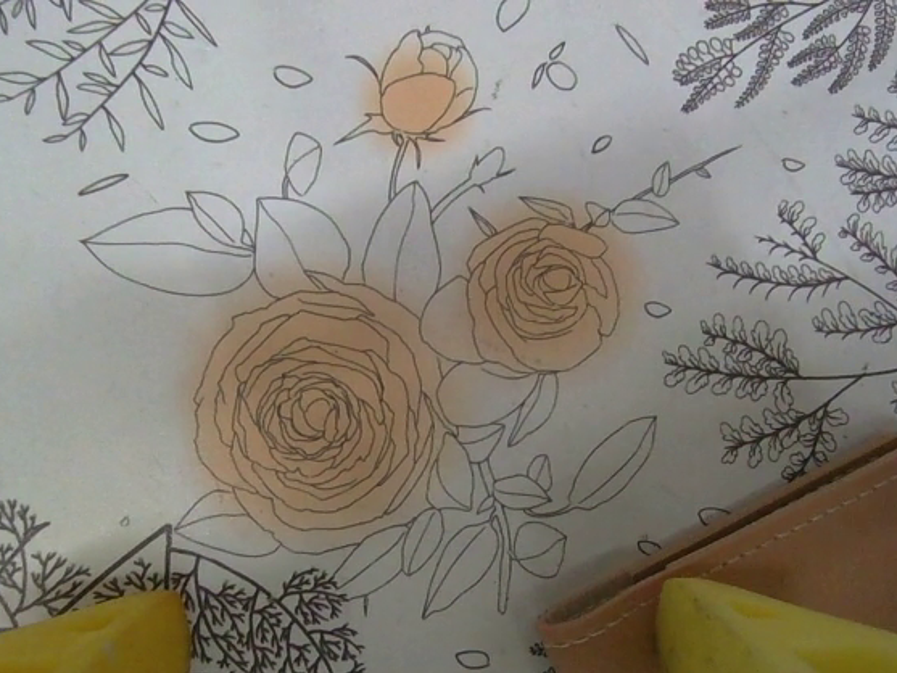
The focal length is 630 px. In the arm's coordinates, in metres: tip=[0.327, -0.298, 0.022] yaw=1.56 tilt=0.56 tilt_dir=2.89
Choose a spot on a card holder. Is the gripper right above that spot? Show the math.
Card holder: at (828, 546)
Where the gripper would land: (415, 606)
Gap right in the image: about 0.063 m
Gap up in the image: about 0.009 m
Image right, in the arm's axes = (cos(yaw), sin(yaw)) = (cos(1.56), sin(1.56)) = (0.011, 1.000)
Image up, in the arm's axes = (-sin(yaw), cos(yaw)) = (-1.000, 0.011)
Move = gap right * image right + gap up * image up = 0.063 * (0.011, 1.000) + 0.009 * (-1.000, 0.011) = (-0.008, 0.063) m
Target = tip + move = (0.327, -0.298) + (-0.008, 0.063) = (0.319, -0.235) m
Length of the move = sqrt((-0.008)^2 + 0.063^2) = 0.064 m
Lined up (within 0.02 m)? 0.064 >= 0.02, so no
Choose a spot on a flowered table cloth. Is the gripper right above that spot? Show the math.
Flowered table cloth: at (351, 322)
Where the gripper would land: (415, 606)
Gap right in the image: about -0.010 m
Gap up in the image: about 0.045 m
Image right, in the arm's axes = (cos(yaw), sin(yaw)) = (cos(1.56), sin(1.56)) = (0.011, 1.000)
Image up, in the arm's axes = (-sin(yaw), cos(yaw)) = (-1.000, 0.011)
Move = gap right * image right + gap up * image up = -0.010 * (0.011, 1.000) + 0.045 * (-1.000, 0.011) = (-0.045, -0.010) m
Target = tip + move = (0.327, -0.298) + (-0.045, -0.010) = (0.282, -0.308) m
Length of the move = sqrt((-0.045)^2 + (-0.010)^2) = 0.046 m
Lined up (within 0.02 m)? 0.046 >= 0.02, so no
